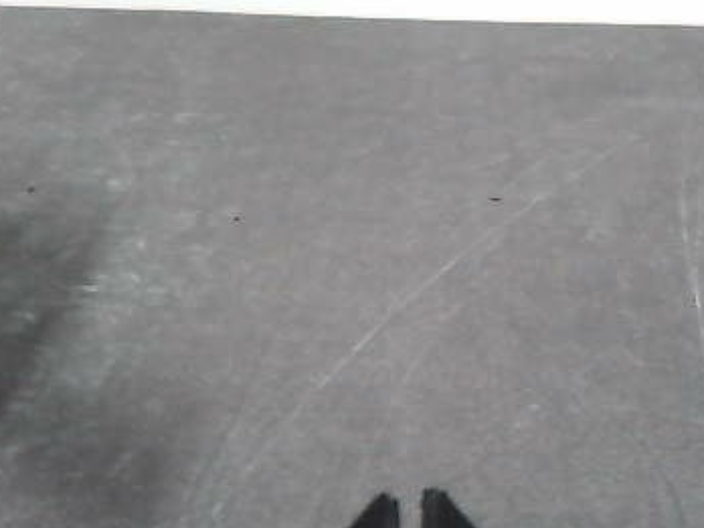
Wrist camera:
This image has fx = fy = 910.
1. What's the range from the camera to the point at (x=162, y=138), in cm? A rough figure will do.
Roughly 50 cm
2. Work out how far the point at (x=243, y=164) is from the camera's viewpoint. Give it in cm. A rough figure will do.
Roughly 48 cm
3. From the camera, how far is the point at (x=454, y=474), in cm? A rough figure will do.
Roughly 29 cm
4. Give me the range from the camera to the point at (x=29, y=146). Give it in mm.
Roughly 489 mm
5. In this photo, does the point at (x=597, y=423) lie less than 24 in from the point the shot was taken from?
Yes
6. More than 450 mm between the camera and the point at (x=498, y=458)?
No
